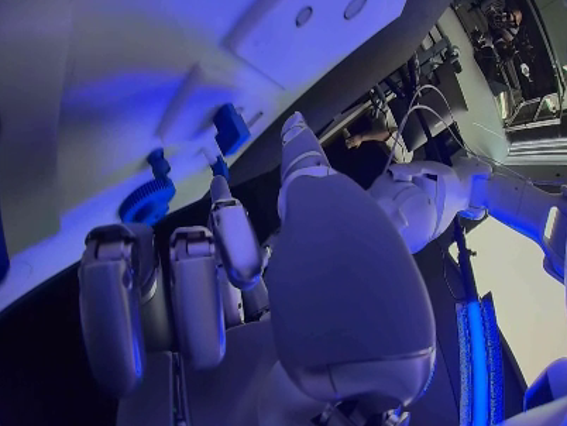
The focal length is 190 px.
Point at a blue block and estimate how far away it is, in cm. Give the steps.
Position in the image: (232, 130)
Endpoints: (216, 135), (243, 122)
Span in the image = √((243 - 216)² + (135 - 122)²) = 30 px
Real span ≈ 2.1 cm
Depth = focal length × real span / span in the image = 190 × 2.1 / 30 = 13.3 cm
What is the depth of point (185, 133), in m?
0.121
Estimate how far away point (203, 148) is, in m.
0.179
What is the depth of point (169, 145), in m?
0.133
